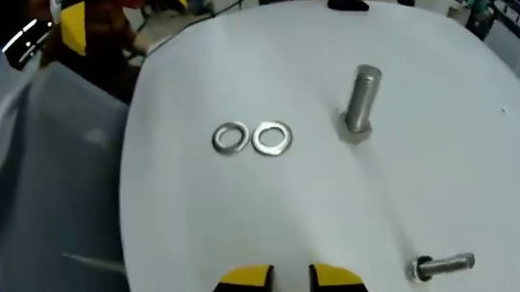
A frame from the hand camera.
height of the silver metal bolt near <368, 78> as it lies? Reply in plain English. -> It stands 6.8 centimeters high.
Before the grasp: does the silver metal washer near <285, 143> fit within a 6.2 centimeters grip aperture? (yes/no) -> Yes.
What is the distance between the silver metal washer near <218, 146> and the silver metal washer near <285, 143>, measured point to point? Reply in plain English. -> The distance is about 6.1 centimeters.
